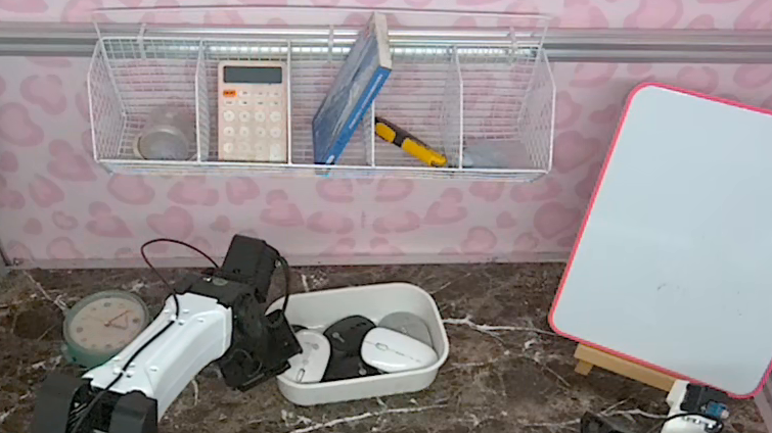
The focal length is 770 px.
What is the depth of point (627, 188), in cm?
98.4
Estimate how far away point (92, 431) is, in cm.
62.6
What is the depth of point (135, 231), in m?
1.24
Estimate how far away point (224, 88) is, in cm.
96.3
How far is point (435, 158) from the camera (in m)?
0.98
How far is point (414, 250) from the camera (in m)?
1.26
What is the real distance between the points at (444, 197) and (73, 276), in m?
0.60
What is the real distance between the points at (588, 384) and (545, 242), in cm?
27.6
